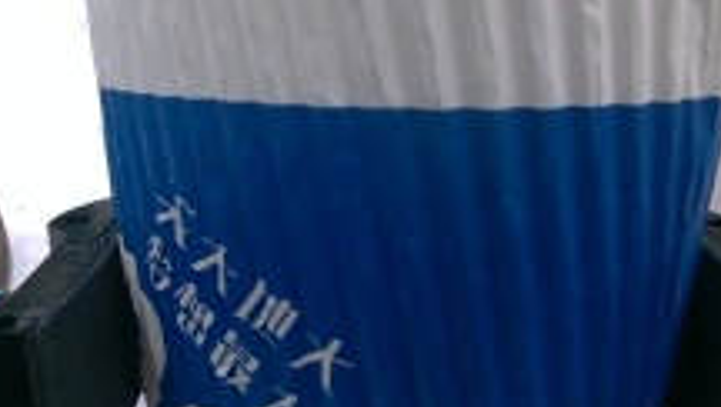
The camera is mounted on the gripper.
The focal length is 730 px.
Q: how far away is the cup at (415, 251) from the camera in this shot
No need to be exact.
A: 6 cm
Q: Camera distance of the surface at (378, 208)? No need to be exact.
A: 6 cm
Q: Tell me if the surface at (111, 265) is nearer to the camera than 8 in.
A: yes
